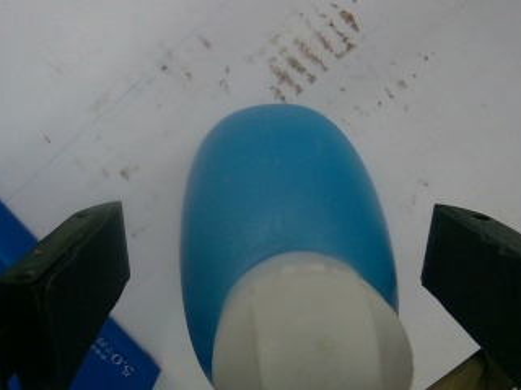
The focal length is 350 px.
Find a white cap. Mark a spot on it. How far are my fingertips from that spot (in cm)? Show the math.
Where the fingertips would meet: at (269, 218), depth ≈ 11.4 cm
White cap: at (310, 337), depth ≈ 5.1 cm
Forward = object depth - fingertip depth = 5.1 - 11.4 = -6.3 cm
Right of the fingertips ≈ 0.1 cm
Down from the fingertips ≈ 1.3 cm
Straight-line distance = √(forward² + right² + down²) = √((-6.3)² + 0.1² + 1.3²) = 6.4 cm
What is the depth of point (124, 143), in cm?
24.0
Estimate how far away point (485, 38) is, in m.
0.23
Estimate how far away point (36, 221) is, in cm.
24.6
